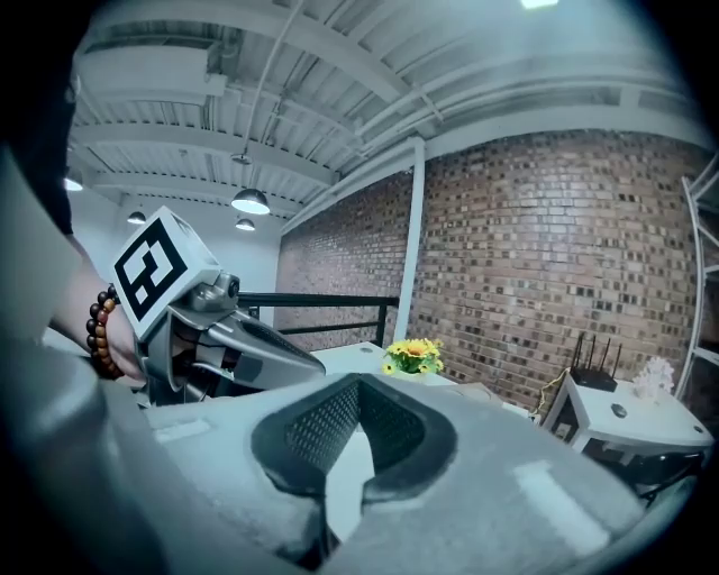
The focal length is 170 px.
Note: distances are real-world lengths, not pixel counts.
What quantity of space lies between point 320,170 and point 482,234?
2.62 metres

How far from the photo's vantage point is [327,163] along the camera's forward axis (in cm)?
241.2

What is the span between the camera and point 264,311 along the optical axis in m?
5.40

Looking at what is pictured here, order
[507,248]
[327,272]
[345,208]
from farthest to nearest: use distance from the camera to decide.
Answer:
[327,272] > [345,208] > [507,248]

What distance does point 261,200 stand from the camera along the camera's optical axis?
1757 mm

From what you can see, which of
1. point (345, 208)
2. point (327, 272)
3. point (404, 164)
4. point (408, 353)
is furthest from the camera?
point (327, 272)

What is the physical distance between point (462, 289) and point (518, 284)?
1.290ft

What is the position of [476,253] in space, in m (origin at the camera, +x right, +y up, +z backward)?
(0.836, 0.258, -1.085)

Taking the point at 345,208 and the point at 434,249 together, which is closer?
the point at 434,249

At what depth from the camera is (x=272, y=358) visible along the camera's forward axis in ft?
0.37

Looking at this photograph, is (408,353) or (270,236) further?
(270,236)

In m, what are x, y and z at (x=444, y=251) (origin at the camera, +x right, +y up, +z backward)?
(0.674, 0.308, -1.289)

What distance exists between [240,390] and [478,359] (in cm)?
136.3

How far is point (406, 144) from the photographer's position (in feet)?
4.47

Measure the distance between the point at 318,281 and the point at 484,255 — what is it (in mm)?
2528

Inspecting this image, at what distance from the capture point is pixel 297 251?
4.02 m

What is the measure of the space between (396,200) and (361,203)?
0.63 metres

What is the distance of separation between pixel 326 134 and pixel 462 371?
292.6 centimetres

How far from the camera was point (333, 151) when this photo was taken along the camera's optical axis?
82.65 inches

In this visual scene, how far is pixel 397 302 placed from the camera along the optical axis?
158.8cm

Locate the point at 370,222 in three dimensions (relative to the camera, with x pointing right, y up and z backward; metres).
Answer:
(0.107, 0.804, -1.995)

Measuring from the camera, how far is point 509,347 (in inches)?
34.17

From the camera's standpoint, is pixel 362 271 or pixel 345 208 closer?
pixel 362 271
